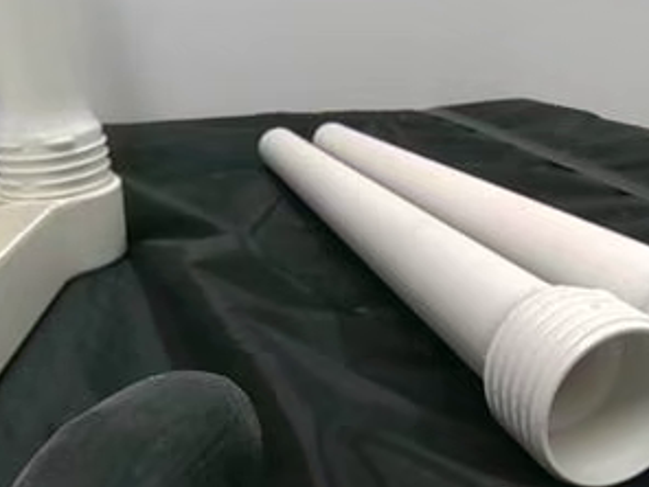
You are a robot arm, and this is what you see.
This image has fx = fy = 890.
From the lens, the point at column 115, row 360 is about 0.305 metres away.
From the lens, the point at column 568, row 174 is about 0.502 metres away.
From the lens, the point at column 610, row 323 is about 0.192 metres away.
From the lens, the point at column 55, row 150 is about 0.380 metres away.
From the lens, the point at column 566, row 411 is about 0.209 metres away.
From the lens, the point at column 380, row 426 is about 0.234 metres away.
